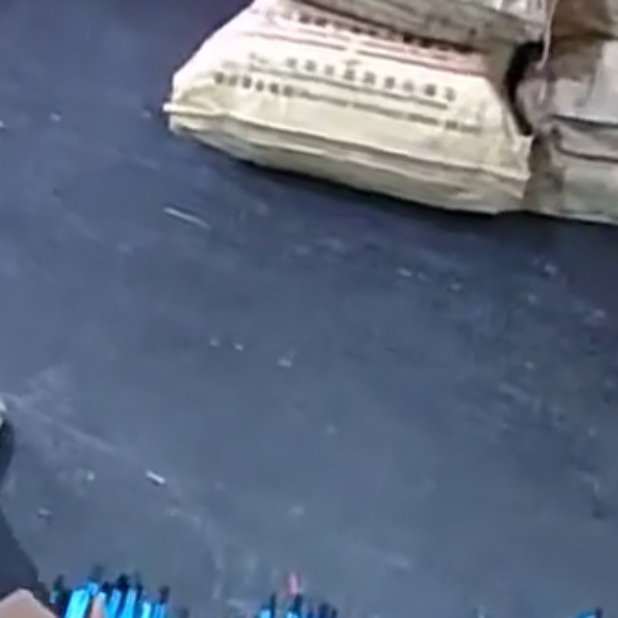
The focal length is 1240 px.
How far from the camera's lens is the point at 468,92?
1.821 m

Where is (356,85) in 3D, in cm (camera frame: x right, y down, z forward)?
(7.1, -33.4, 185.3)

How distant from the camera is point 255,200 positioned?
1.934 m

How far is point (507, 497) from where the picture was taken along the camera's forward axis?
1576 mm

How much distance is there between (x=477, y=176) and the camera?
187.8 centimetres

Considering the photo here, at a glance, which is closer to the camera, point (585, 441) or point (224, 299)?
point (585, 441)

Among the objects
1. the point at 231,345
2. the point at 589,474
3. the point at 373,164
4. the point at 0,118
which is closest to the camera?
the point at 589,474

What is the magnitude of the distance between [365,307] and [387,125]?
0.280 metres

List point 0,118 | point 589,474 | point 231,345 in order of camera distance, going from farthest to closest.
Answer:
point 0,118
point 231,345
point 589,474

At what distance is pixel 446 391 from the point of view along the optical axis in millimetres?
1693

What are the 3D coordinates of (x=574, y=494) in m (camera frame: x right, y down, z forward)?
(0.334, 0.233, 1.566)

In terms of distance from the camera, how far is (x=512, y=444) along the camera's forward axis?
5.358ft

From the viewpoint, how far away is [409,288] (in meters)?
1.814

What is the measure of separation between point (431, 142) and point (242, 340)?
413mm

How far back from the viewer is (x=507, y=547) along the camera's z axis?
59.67 inches

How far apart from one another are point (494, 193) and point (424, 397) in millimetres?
379

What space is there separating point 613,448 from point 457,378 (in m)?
0.231

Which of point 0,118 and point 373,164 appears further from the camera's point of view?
point 0,118

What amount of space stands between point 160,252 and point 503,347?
0.526 meters

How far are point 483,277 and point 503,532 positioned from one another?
41.9cm

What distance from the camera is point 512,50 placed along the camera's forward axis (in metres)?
1.788

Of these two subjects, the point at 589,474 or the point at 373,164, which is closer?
the point at 589,474

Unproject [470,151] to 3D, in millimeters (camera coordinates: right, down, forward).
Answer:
(239, -234, 1844)
